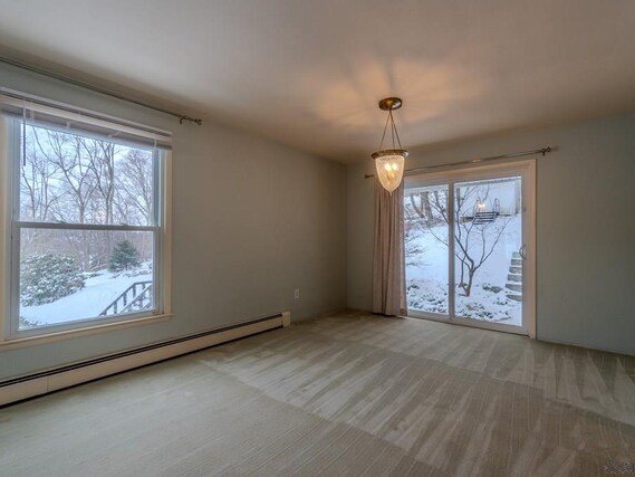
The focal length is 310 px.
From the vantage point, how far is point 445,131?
3621mm

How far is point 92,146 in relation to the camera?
8.41 feet

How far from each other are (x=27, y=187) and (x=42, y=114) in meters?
0.53

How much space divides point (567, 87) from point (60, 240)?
166 inches

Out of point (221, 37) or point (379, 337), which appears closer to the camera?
point (221, 37)

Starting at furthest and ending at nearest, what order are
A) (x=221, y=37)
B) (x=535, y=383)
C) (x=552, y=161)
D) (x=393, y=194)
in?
(x=393, y=194) > (x=552, y=161) > (x=535, y=383) > (x=221, y=37)

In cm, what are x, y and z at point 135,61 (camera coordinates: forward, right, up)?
(224, -129, 125)

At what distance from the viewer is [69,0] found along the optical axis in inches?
65.8

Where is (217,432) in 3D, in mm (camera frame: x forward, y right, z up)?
(1859, -591, -1144)

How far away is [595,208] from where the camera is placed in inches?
127

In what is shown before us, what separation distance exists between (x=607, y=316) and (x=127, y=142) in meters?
4.87

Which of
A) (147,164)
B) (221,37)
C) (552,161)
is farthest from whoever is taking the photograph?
(552,161)

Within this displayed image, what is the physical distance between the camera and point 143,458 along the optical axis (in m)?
1.64

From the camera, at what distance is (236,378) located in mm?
2579

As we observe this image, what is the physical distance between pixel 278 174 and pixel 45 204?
7.83 feet

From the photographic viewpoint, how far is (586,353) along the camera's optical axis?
122 inches

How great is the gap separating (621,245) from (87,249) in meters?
4.89

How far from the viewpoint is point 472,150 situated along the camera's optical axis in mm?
3986

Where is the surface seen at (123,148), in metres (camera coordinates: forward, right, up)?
(2.76, -1.69, 0.79)

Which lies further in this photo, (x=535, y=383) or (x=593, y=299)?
(x=593, y=299)

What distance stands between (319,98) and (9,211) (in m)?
2.46

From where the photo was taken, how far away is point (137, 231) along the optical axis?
284 cm

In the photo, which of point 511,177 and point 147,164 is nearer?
point 147,164
